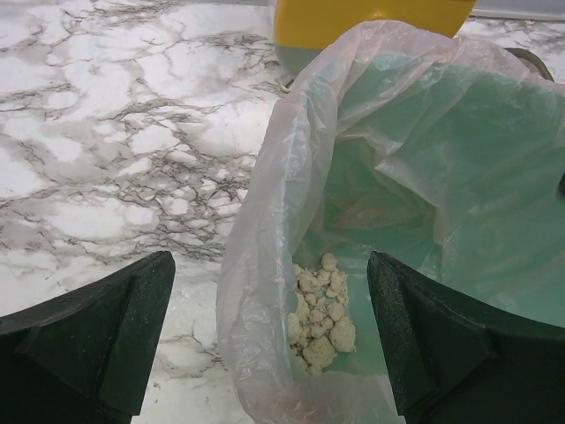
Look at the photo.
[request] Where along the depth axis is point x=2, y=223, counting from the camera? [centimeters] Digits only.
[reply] 36.7
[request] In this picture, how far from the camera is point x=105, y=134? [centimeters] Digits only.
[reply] 42.6
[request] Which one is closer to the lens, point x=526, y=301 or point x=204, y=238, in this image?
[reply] point x=526, y=301
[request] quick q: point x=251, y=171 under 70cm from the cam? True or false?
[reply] true
